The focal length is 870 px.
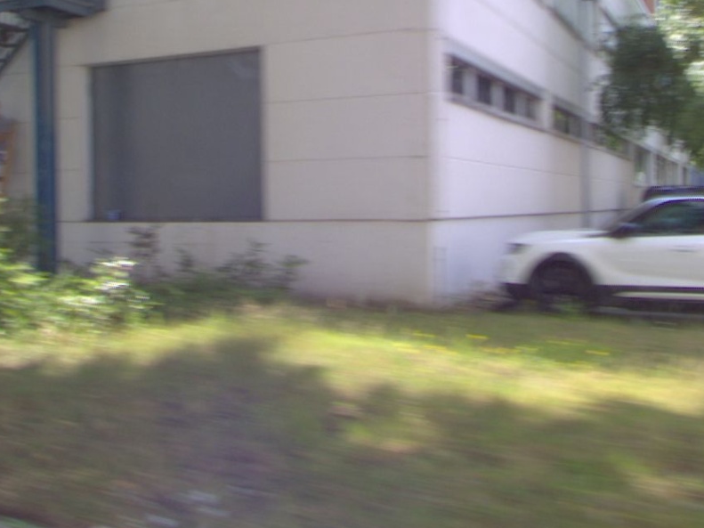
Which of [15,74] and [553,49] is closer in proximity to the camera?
[15,74]

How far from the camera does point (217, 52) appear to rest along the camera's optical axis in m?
11.8

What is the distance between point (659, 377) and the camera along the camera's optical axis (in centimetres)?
678

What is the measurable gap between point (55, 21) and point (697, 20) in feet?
39.9

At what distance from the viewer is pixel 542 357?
7.39 metres

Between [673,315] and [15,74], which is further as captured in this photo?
[15,74]

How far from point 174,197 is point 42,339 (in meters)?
4.77

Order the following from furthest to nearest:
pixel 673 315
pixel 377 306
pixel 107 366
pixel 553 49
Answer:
pixel 553 49
pixel 377 306
pixel 673 315
pixel 107 366

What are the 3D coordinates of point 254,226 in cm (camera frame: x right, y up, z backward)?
(-132, 49, -1182)

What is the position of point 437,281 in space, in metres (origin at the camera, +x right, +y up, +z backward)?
(1.05, -0.21, -10.92)

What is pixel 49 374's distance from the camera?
21.6ft

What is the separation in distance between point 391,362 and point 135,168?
702 centimetres

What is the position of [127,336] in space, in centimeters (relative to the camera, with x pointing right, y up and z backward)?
(-204, -62, -795)

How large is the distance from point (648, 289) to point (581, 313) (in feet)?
2.82

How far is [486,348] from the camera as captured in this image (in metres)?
7.69

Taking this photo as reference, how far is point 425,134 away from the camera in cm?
1070

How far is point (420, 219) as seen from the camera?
10782 millimetres

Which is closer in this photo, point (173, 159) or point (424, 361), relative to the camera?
point (424, 361)

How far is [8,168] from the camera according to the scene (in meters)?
13.4

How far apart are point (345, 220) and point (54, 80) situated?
478 cm

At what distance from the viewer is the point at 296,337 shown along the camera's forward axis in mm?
7821

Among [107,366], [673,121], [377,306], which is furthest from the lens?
[673,121]

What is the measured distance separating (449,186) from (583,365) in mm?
4278
